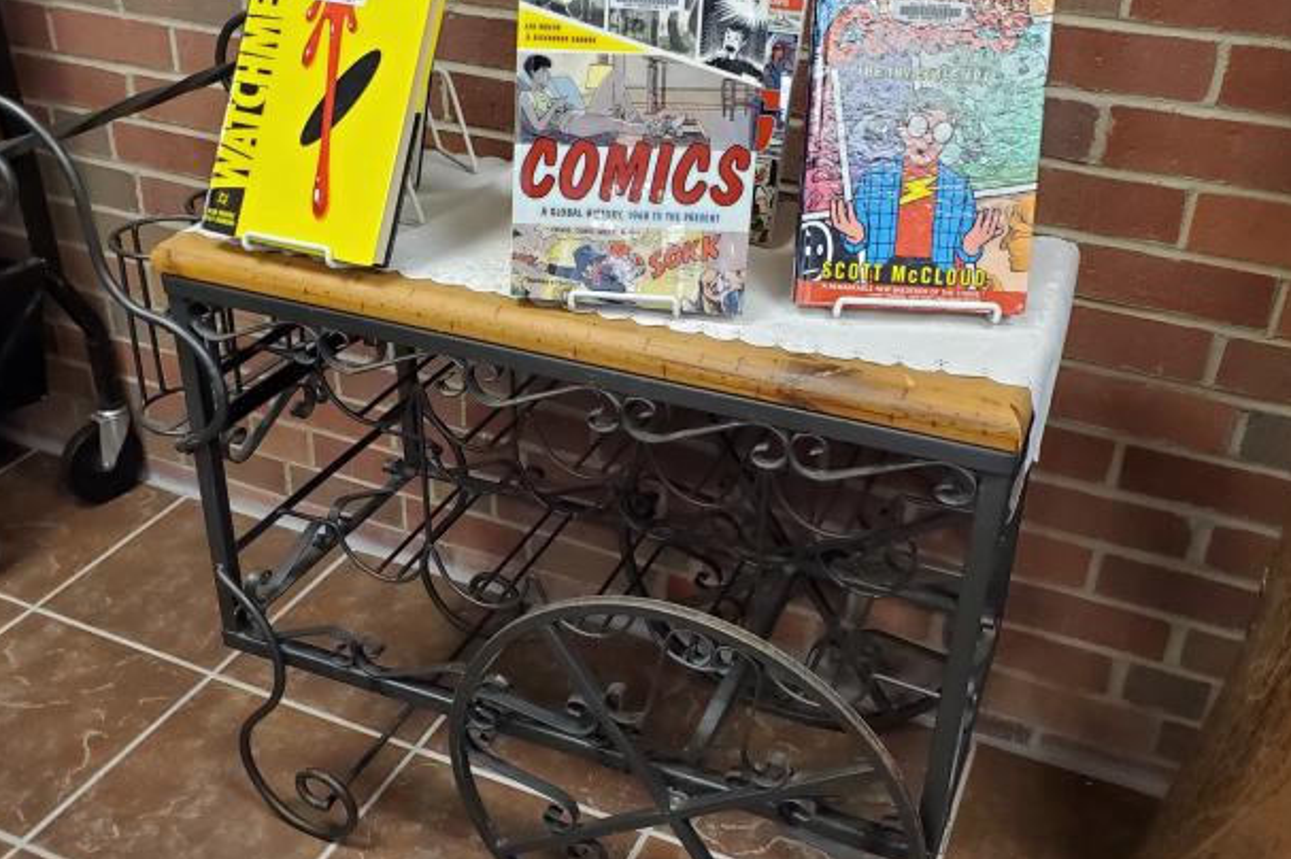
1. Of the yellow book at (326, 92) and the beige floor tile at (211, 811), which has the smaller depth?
It's the yellow book.
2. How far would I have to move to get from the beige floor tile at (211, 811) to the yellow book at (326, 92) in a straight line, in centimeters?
My estimate is 70.0 cm.
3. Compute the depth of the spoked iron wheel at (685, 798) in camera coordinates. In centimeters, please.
Depth: 147.4 cm.
